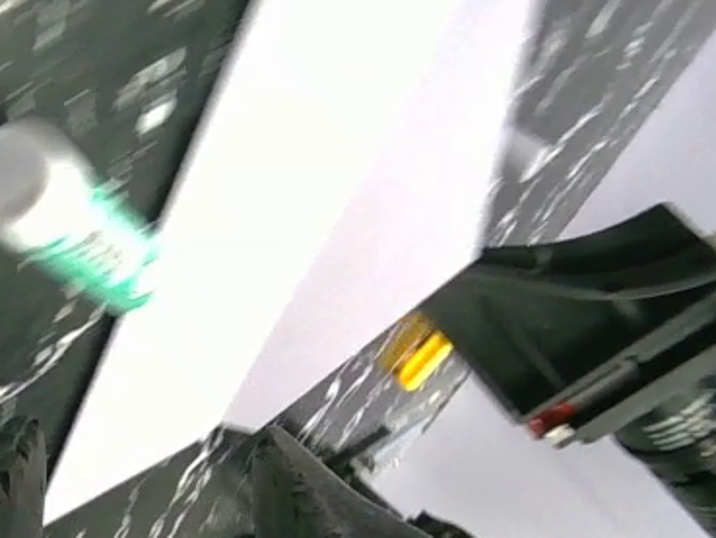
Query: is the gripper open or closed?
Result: it looks open, though the blur makes it hard to be certain.
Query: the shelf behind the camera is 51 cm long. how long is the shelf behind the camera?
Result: the shelf is 51 cm long.
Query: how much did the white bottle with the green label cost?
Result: can't tell from the photo
Query: Is the spot at 301,187 nearer the camera than point 119,315, or is it the reverse?
Result: point 119,315
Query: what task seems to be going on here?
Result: it's hard to be sure, but a robot or hand-held gripper seems to be moving around a white box-like object among items on a dark marbled surface.
